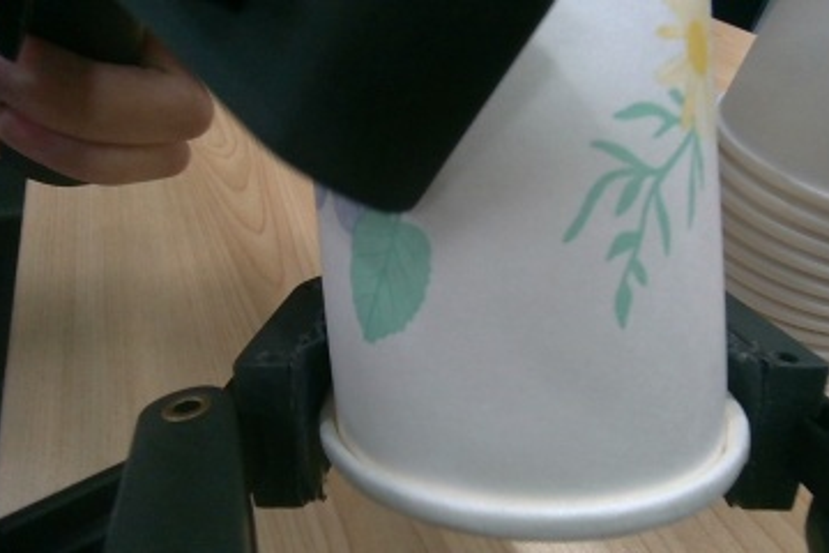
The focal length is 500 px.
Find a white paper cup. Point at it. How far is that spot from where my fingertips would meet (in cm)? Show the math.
Where the fingertips would meet: at (497, 305), depth ≈ 11.2 cm
White paper cup: at (535, 420), depth ≈ 5.4 cm
Forward = object depth - fingertip depth = 5.4 - 11.2 = -5.8 cm
Right of the fingertips ≈ 0.0 cm
Down from the fingertips ≈ 0.9 cm
Straight-line distance = √(forward² + right² + down²) = √((-5.8)² + 0.0² + 0.9²) = 5.9 cm
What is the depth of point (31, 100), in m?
0.122
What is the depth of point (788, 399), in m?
0.067
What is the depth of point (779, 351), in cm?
7.0
